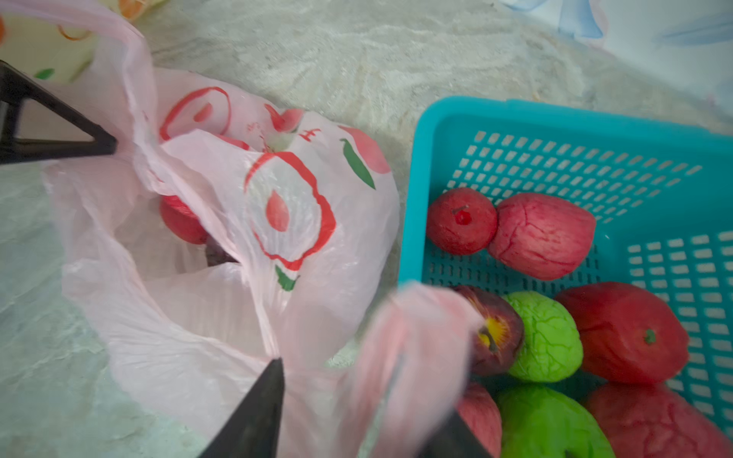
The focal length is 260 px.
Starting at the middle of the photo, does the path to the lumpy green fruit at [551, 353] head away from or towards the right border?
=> towards
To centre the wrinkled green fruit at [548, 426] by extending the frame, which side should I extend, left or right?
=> right
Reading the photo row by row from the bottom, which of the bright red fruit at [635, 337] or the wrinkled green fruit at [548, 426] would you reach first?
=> the wrinkled green fruit
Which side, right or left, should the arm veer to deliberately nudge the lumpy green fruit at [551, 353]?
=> right
